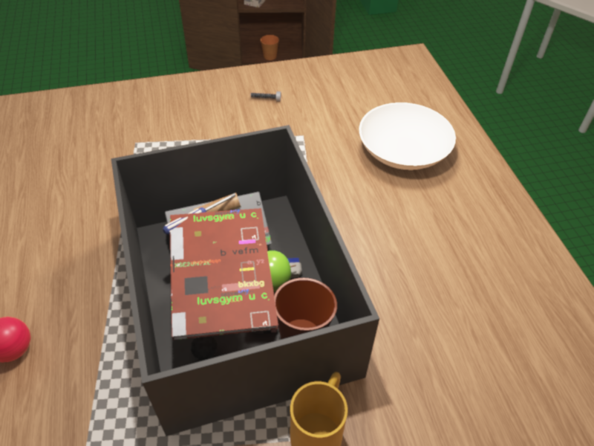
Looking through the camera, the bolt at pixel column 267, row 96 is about 50 in away.
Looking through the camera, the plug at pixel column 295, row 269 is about 37 in away.
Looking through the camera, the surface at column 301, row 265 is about 38 in away.
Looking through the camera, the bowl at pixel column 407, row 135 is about 47 in away.
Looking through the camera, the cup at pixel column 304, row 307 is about 34 in away.
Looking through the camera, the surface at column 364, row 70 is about 54 in away.
